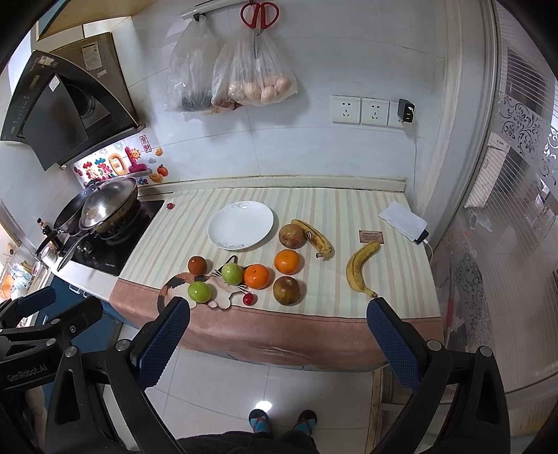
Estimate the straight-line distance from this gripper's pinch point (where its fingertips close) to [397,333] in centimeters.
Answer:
7.3

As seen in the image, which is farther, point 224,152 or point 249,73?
point 224,152

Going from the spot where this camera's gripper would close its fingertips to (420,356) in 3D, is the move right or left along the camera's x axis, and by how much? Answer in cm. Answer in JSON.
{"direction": "right", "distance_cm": 5.4}

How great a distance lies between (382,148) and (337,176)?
7.62 inches

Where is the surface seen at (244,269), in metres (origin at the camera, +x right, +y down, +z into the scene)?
(-0.087, 0.085, 0.571)

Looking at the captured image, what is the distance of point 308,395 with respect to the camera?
3.008 feet

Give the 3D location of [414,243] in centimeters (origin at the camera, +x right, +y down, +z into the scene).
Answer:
(40.9, 1.8, 55.1)

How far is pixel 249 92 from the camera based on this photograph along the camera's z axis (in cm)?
46.8

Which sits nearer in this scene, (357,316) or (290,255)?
(357,316)

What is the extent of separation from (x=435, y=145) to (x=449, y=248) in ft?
1.16

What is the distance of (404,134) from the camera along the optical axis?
1.803ft

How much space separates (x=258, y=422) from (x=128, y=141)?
4.842 ft

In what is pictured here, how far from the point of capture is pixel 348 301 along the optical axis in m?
0.47

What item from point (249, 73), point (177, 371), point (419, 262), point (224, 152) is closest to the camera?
point (249, 73)

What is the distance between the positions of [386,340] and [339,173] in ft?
2.35

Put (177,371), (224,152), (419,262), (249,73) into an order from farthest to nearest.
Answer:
(177,371)
(224,152)
(419,262)
(249,73)

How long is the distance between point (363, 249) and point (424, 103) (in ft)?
1.64

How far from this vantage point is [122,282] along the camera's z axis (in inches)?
22.97

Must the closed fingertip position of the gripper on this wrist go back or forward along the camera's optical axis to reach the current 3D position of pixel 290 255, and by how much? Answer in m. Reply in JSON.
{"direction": "forward", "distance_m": 0.396}

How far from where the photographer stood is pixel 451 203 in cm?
53.0

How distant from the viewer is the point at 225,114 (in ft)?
2.00

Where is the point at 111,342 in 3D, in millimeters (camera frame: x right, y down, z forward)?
(-1229, 782, 1100)

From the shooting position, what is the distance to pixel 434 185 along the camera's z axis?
0.52 meters

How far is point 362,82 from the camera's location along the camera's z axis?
1.507 ft

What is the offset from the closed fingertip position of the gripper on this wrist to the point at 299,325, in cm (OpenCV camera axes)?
(4.8, 15.9, 32.0)

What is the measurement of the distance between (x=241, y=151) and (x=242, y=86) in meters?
0.28

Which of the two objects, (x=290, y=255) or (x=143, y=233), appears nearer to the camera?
(x=290, y=255)
